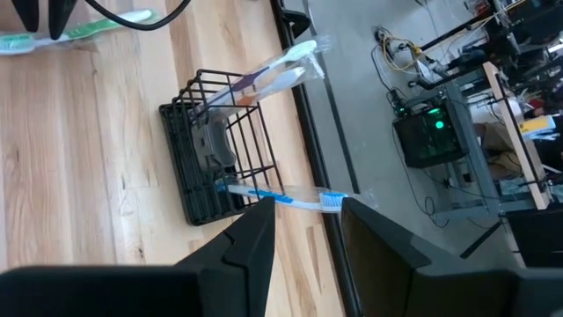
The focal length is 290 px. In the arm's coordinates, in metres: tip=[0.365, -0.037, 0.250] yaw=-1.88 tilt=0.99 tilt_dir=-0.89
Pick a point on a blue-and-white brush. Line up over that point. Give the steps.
Blue-and-white brush: pixel (283, 200)
Where the gripper would land: (127, 256)
Gap right in the image ≈ 0.112 m
Gap up in the image ≈ 0.057 m
Image right, in the arm's axes = (cos(yaw), sin(yaw)) = (cos(-1.88), sin(-1.88)) = (-0.304, -0.953)
Image up, in the arm's axes = (-sin(yaw), cos(yaw)) = (0.953, -0.304)
Move = gap right * image right + gap up * image up = 0.112 * (-0.304, -0.953) + 0.057 * (0.953, -0.304) = (0.020, -0.124) m
Target = tip + move = (0.365, -0.037) + (0.020, -0.124) = (0.385, -0.161) m
Distance to move = sqrt(0.020^2 + (-0.124)^2) = 0.126 m
Lined up before moving (within 0.02 m)? 0.126 >= 0.02, so no
